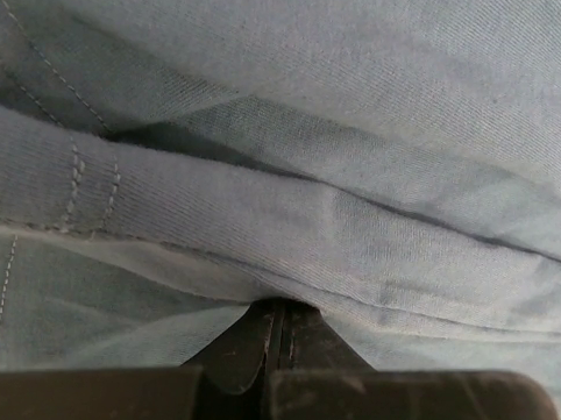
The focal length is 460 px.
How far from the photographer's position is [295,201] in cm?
12.3

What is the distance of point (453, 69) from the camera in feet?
0.363

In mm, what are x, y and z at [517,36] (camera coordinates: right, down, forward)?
(60, -44, 113)

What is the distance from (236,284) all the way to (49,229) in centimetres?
4.8

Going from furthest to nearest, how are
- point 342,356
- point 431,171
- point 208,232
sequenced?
1. point 431,171
2. point 208,232
3. point 342,356

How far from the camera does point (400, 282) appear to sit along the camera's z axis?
14.4 cm

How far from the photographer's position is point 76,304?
133 millimetres

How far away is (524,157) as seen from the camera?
129mm

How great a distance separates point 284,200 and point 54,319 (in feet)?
0.249

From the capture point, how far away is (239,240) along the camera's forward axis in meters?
0.113

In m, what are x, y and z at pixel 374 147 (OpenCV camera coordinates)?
(0.027, -0.018, 0.129)

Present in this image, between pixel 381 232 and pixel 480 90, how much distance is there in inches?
1.90

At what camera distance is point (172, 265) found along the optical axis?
12.0cm

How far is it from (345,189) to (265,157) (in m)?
0.027

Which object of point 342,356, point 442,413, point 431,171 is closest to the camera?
point 442,413

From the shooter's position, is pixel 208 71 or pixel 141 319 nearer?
pixel 208 71

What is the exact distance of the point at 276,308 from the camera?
0.113 m

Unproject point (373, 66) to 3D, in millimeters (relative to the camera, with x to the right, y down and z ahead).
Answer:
(21, -32, 104)

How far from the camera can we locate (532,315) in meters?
0.176

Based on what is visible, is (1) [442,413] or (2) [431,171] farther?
(2) [431,171]

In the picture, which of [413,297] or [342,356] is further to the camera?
[413,297]

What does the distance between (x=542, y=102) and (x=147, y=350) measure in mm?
140

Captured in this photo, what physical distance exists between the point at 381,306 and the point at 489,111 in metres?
0.067
